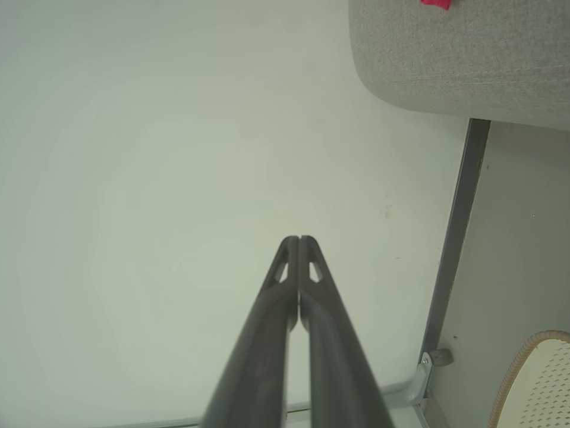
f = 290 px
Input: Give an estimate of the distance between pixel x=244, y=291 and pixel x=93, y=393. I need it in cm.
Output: 54.3
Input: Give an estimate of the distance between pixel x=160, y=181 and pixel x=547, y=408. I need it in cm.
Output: 78.0
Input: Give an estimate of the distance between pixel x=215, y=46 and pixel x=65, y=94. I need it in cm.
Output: 26.1
